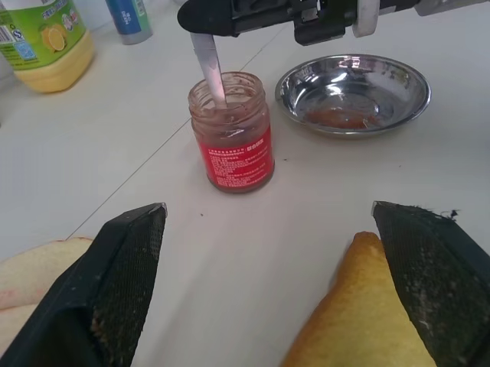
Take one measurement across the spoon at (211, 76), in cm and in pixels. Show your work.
Real size: about 4.7 cm
Endpoints: (201, 33), (219, 107)
Size in pixels = sqrt((219 - 201)^2 + (107 - 33)^2) = 76 px
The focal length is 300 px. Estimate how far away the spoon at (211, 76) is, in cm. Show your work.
Distance from the camera = focal length * real size / size in pixels = 300 * 4.7 / 76 = 18.6 cm
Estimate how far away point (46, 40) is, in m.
0.403
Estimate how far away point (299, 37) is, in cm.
16.8
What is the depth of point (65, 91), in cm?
45.3
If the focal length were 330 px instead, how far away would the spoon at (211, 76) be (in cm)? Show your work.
Distance from the camera = focal length * real size / size in pixels = 330 * 4.7 / 76 = 20.4 cm
